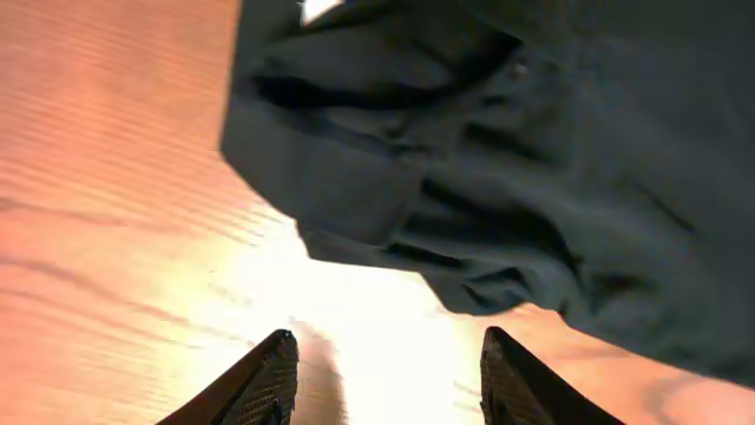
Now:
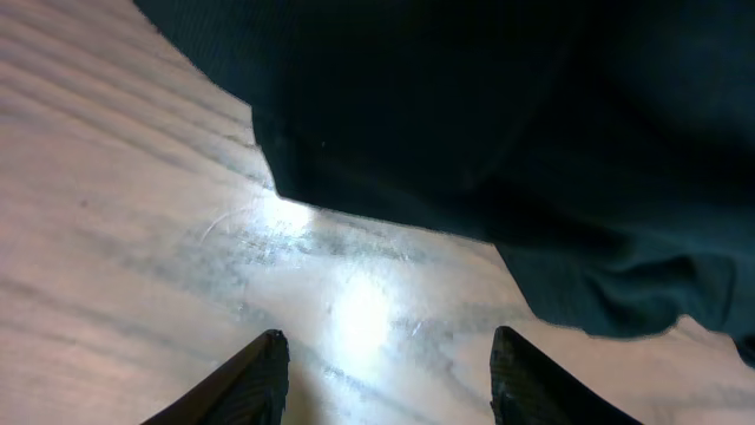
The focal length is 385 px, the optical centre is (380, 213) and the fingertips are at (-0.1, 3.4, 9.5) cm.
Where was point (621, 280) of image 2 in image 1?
[476, 283]
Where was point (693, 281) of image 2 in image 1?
[519, 280]
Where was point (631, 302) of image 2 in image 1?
[483, 294]
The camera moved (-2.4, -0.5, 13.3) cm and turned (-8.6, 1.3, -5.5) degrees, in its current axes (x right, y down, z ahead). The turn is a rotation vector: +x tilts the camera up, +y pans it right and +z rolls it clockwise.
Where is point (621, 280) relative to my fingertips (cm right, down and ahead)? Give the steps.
In image 1: (476, 283)
Lens distortion: small
With the camera's turn undone = (476, 283) rotated by (8.6, -1.3, 5.5) degrees = (461, 233)
Shift in x = 461 - 621 = -160 px
Pixels from centre = 461 - 380 = 81 px
Depth = (focal length * move right - pixels from centre * move ahead) / shift = (385 * (-2.4) - 81 * 13.3) / (-160) = (-924 - 1077.3) / (-160) = -2001.3 / (-160) = 12.5 cm
Right of the camera = (x - centre x) * depth / focal length = (621 - 380) * 12.5 / 385 = 7.8 cm
Down from the camera = (y - centre y) * depth / focal length = (280 - 213) * 12.5 / 385 = 2.2 cm
Offset = (right, down, depth) - fingertips = (7.8, 2.2, 12.5) - (-0.1, 3.4, 9.5) = (7.9, -1.2, 3.0) cm
Between the fingers? no
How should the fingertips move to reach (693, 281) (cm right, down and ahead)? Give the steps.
In image 1: (519, 280)
Lens distortion: small
With the camera's turn undone = (519, 280) rotated by (8.6, -1.3, 5.5) degrees = (503, 234)
Shift in x = 503 - 693 = -190 px
Pixels from centre = 503 - 380 = 123 px
Depth = (focal length * move right - pixels from centre * move ahead) / shift = (385 * (-2.4) - 123 * 13.3) / (-190) = (-924 - 1635.9) / (-190) = -2559.9 / (-190) = 13.5 cm
Right of the camera = (x - centre x) * depth / focal length = (693 - 380) * 13.5 / 385 = 11.0 cm
Down from the camera = (y - centre y) * depth / focal length = (281 - 213) * 13.5 / 385 = 2.4 cm
Offset = (right, down, depth) - fingertips = (11.0, 2.4, 13.5) - (-0.1, 3.4, 9.5) = (11.1, -1.0, 4.0) cm
Between the fingers? no
